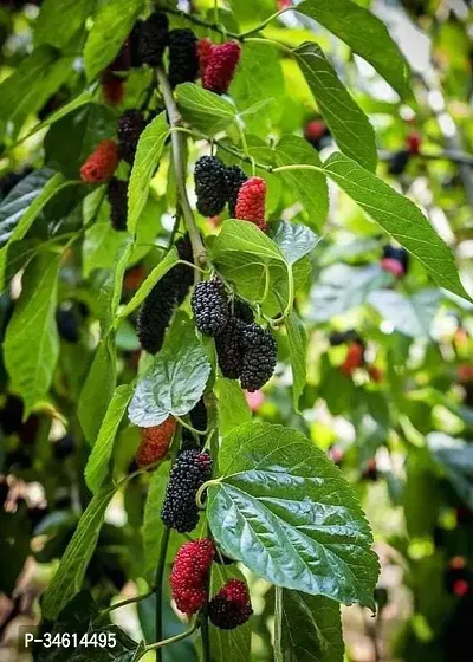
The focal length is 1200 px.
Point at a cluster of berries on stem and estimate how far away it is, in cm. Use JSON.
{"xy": [234, 336], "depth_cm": 44.7}
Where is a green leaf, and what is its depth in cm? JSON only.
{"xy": [292, 514], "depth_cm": 41.4}
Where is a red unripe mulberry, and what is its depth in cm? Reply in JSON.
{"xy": [192, 575], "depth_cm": 42.9}
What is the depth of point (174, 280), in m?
0.488
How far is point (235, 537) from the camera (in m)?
0.407
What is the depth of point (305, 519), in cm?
41.3
